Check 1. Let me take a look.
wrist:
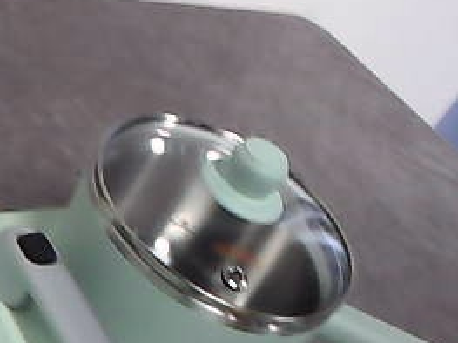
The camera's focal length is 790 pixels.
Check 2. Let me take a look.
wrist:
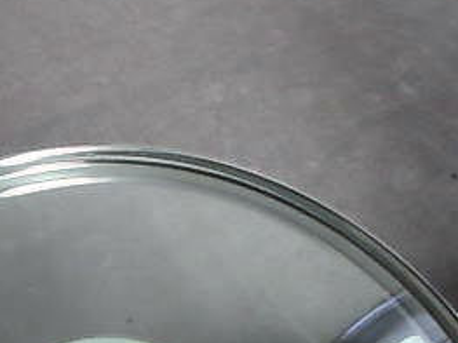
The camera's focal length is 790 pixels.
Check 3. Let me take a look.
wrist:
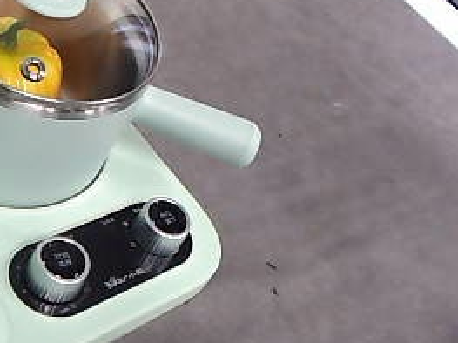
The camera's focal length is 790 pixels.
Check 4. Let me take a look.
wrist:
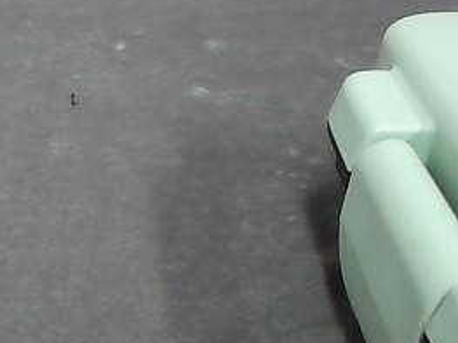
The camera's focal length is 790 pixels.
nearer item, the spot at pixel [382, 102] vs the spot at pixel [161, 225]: the spot at pixel [382, 102]
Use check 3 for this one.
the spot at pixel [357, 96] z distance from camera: 33.0 inches
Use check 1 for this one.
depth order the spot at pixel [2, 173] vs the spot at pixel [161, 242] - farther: the spot at pixel [2, 173]
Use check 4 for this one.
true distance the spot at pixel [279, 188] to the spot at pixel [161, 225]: 2.6 inches
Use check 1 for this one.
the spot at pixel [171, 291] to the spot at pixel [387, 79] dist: 48.1 inches
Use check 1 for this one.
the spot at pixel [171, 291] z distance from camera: 14.6 inches
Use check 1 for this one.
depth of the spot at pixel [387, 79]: 60.3 inches
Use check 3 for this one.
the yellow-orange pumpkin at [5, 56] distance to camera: 16.3 inches
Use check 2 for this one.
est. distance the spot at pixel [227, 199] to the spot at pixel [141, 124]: 13.0 inches
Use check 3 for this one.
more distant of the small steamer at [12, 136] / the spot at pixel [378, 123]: the spot at pixel [378, 123]
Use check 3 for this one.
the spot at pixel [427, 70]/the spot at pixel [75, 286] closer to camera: the spot at pixel [75, 286]
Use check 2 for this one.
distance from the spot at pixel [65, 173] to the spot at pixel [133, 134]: 12.9 inches
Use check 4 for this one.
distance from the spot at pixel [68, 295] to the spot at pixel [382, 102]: 5.5 inches
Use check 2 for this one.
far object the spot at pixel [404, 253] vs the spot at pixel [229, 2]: the spot at pixel [229, 2]
